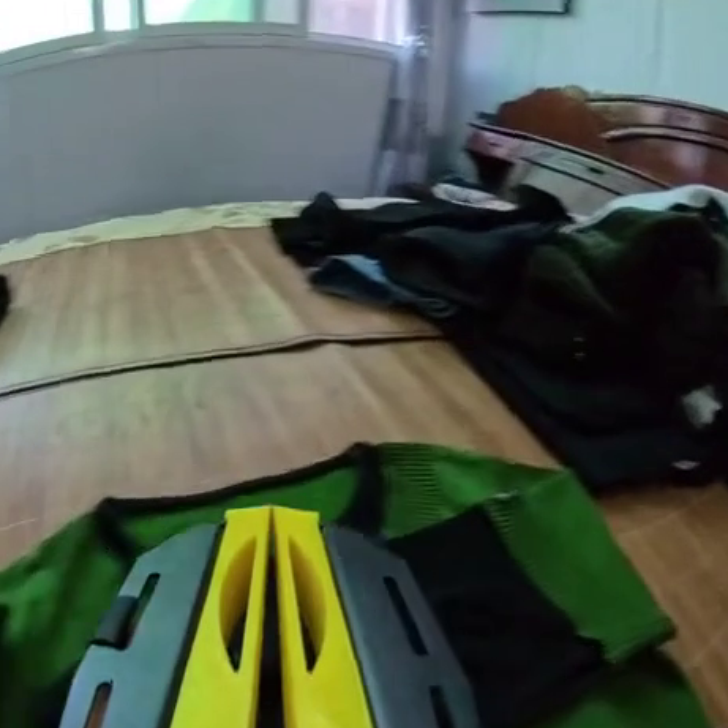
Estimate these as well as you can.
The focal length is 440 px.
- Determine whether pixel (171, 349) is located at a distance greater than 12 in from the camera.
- yes
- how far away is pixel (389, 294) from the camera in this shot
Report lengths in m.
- About 0.776 m.
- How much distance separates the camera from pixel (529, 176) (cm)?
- 199.0 cm, roughly.
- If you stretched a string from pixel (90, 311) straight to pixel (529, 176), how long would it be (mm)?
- Roughly 1938 mm in a straight line.
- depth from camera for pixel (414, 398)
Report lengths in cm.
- The depth is 55.9 cm.
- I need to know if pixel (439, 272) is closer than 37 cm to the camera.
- no
